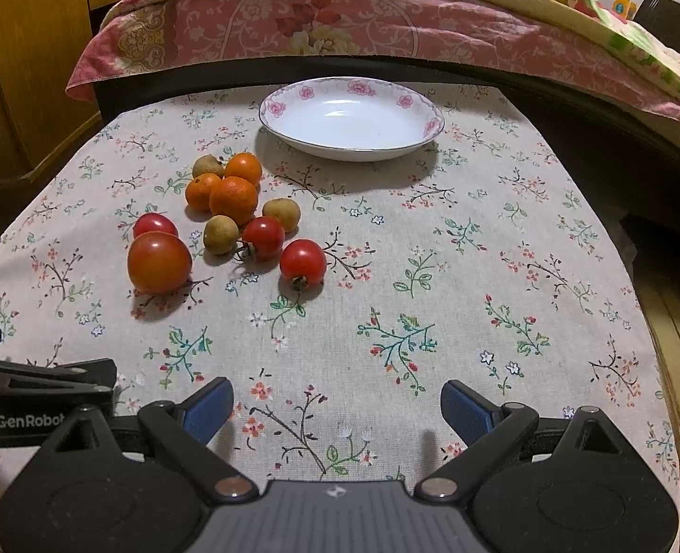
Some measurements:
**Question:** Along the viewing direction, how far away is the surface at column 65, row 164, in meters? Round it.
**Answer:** 0.67 m

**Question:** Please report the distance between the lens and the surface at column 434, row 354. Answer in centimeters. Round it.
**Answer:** 19 cm

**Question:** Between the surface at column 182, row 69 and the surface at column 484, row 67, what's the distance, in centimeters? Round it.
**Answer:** 41 cm

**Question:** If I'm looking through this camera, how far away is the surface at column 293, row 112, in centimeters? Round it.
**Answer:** 35 cm

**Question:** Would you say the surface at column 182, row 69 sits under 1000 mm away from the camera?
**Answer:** yes

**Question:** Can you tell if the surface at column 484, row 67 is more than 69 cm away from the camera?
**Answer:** no

